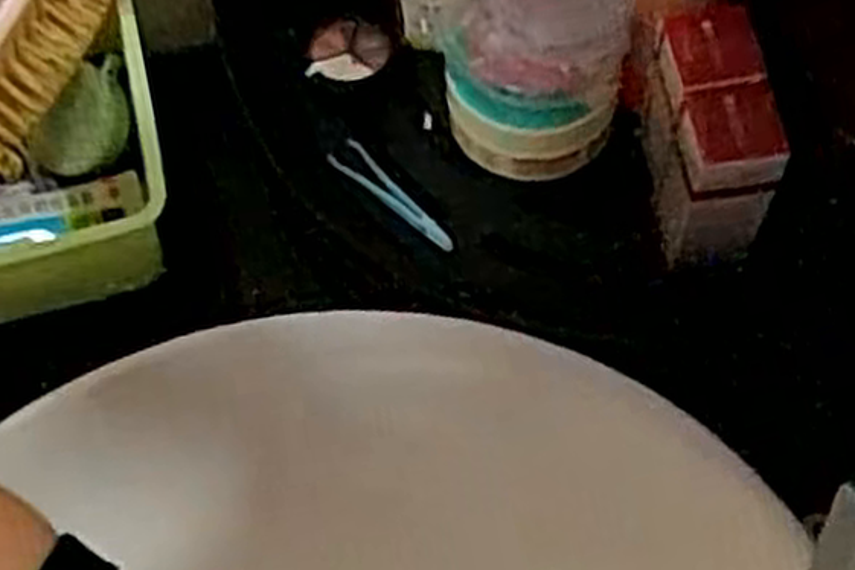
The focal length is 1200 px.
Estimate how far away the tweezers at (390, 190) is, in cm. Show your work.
Edge pixels: (336, 147), (452, 252)
Real size across the line of sight ≈ 7.0 cm
Size in the image = √((452 − 336)² + (252 − 147)²) = 156 px
Distance = focal length × real size / size in the image = 1200 × 7.0 / 156 = 53.8 cm
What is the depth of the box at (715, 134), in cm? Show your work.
Edge pixels: (695, 12), (733, 259)
Real size across the line of sight ≈ 10.5 cm
Size in the image = √((733 − 695)² + (259 − 12)²) = 250 px
Distance = focal length × real size / size in the image = 1200 × 10.5 / 250 = 50.4 cm
